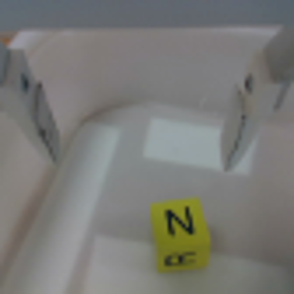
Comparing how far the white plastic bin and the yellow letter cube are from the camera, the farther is the white plastic bin.
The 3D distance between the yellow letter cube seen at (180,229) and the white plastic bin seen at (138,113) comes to 153 mm.
